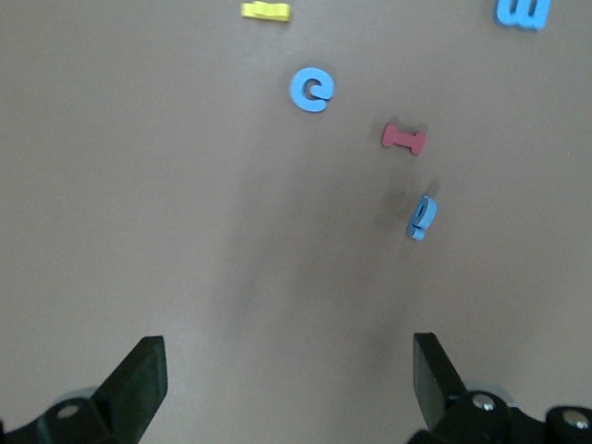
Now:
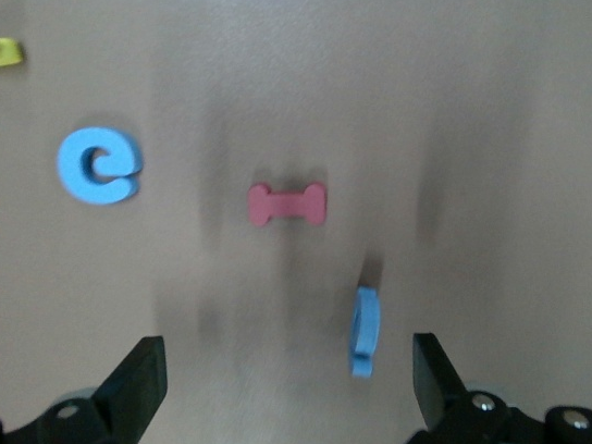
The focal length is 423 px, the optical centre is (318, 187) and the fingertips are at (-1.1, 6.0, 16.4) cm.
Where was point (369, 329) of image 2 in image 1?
[429, 214]
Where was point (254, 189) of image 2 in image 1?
[388, 126]
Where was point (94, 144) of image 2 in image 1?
[314, 77]
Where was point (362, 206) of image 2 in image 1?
[440, 152]
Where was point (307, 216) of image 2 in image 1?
[412, 148]
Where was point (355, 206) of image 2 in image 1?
[436, 151]
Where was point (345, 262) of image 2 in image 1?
[420, 180]
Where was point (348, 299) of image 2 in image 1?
[414, 201]
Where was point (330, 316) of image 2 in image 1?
[401, 207]
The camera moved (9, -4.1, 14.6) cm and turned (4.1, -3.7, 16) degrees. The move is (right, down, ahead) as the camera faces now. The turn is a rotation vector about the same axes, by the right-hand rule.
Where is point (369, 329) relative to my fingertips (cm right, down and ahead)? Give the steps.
In image 1: (429, 214)
Lens distortion: small
With the camera's turn undone = (429, 214) rotated by (-4.1, 3.7, -16) degrees = (466, 209)
Shift in y = 209 - 329 = -120 px
Pixels from centre = 209 - 187 = 22 px
Depth = (focal length * move down - pixels from centre * move ahead) / shift = (423 * (-4.1) - 22 * 14.6) / (-120) = (-1734.3 - 321.2) / (-120) = -2055.5 / (-120) = 17.1 cm
Right of the camera = (x - centre x) * depth / focal length = (369 - 318) * 17.1 / 423 = 2.1 cm
Down from the camera = (y - centre y) * depth / focal length = (329 - 187) * 17.1 / 423 = 5.7 cm
From the fingertips = (right, down, depth) - fingertips = (2.1, 5.7, 17.1) - (-1.1, 6.0, 16.4) = (3.2, -0.3, 0.7) cm
Between the fingers? maybe
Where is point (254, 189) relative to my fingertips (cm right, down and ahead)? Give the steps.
In image 1: (388, 126)
Lens distortion: small
With the camera's turn undone = (388, 126) rotated by (-4.1, 3.7, -16) degrees = (400, 135)
Shift in x = 400 - 254 = 146 px
Pixels from centre = 400 - 318 = 82 px
Depth = (focal length * move right - pixels from centre * move ahead) / shift = (423 * 9 - 82 * 14.6) / 146 = (3807 - 1197.2) / 146 = 2609.8 / 146 = 17.9 cm
Right of the camera = (x - centre x) * depth / focal length = (254 - 318) * 17.9 / 423 = -2.7 cm
Down from the camera = (y - centre y) * depth / focal length = (189 - 187) * 17.9 / 423 = 0.1 cm
From the fingertips = (right, down, depth) - fingertips = (-2.7, 0.1, 17.9) - (-1.1, 6.0, 16.4) = (-1.6, -5.9, 1.5) cm
Between the fingers? no
